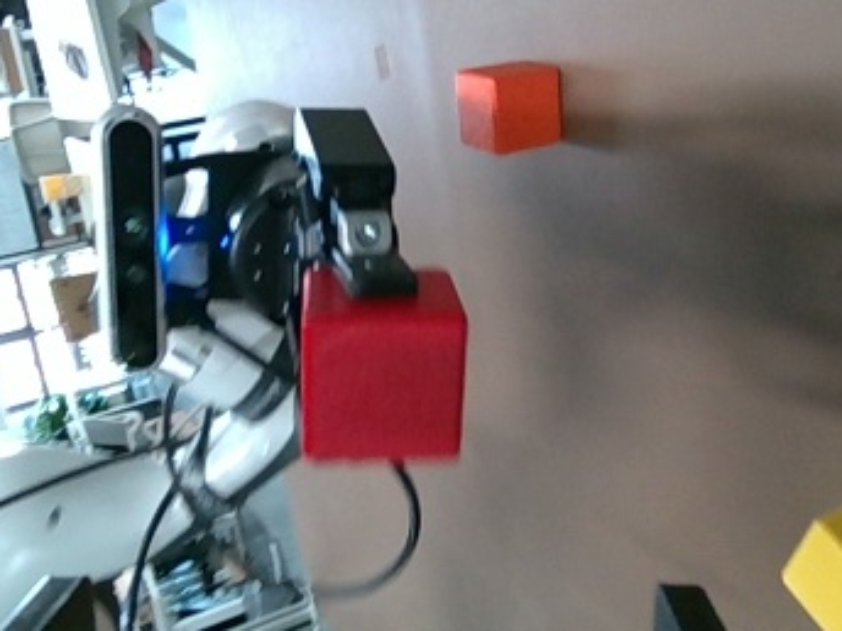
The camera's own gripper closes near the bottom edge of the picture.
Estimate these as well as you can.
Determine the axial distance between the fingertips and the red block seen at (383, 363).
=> 7.3 in.
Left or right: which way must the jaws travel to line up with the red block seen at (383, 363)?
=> Left.
